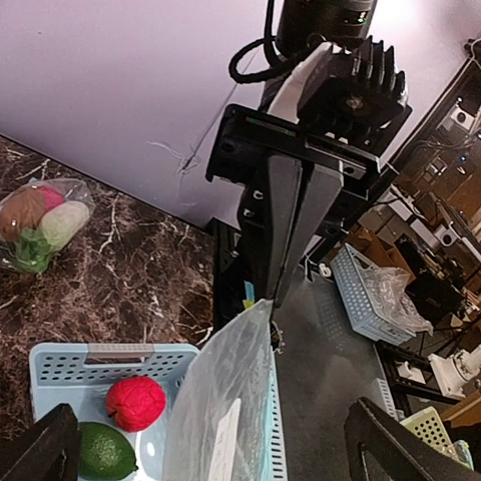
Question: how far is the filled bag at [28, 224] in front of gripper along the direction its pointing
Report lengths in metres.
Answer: About 0.302 metres.

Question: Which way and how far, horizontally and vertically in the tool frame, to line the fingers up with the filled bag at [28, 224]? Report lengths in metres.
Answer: Left by 0.226 metres, down by 0.052 metres.

